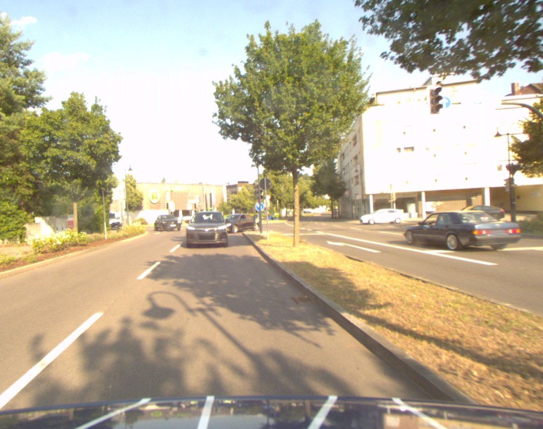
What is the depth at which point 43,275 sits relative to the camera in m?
9.34

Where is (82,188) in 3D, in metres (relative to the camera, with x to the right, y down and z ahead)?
(-8.76, -1.21, 15.40)

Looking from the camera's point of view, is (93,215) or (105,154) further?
(93,215)

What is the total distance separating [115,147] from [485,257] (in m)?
14.6

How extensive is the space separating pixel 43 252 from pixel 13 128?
581 centimetres

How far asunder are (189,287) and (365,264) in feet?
18.5

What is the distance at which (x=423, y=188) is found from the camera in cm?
4344

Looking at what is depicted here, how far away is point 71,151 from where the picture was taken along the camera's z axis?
45.7ft

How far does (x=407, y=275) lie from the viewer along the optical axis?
942 cm

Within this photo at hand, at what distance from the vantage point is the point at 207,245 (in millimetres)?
17473

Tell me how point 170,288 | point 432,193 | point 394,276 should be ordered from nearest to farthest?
point 170,288, point 394,276, point 432,193

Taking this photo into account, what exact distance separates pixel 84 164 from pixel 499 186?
4782cm

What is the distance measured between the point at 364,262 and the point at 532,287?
13.7 feet

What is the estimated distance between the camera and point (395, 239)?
65.5 feet

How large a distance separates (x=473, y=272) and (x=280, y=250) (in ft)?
18.9

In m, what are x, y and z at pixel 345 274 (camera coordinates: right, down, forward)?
(1.65, 1.41, 8.97)

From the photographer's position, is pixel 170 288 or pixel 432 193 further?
pixel 432 193

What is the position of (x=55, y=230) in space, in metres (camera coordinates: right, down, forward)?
(-12.04, 0.89, 18.31)

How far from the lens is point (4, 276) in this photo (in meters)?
8.55

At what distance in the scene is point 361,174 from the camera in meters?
49.8

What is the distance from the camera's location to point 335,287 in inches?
290

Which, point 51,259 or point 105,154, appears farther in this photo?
point 105,154

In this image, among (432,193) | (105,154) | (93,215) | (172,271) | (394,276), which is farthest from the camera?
(432,193)
